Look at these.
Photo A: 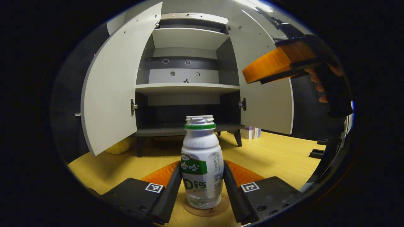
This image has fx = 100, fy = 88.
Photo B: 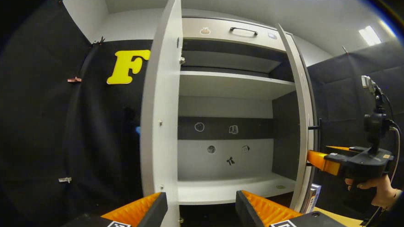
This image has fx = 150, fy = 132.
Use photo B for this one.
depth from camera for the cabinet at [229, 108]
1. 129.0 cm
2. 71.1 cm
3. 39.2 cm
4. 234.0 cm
2
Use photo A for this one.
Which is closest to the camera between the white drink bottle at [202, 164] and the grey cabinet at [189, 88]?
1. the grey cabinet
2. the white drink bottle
2
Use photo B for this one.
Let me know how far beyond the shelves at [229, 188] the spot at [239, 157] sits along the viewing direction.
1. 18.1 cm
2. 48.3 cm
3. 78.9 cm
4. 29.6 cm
1
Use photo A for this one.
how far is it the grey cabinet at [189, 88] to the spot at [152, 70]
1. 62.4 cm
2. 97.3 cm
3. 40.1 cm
3
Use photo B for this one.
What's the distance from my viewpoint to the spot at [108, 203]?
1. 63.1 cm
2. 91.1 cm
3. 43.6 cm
1
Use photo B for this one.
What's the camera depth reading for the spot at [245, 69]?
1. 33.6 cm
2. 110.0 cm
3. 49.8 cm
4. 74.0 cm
4
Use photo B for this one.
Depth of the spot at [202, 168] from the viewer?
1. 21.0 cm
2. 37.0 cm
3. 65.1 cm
3
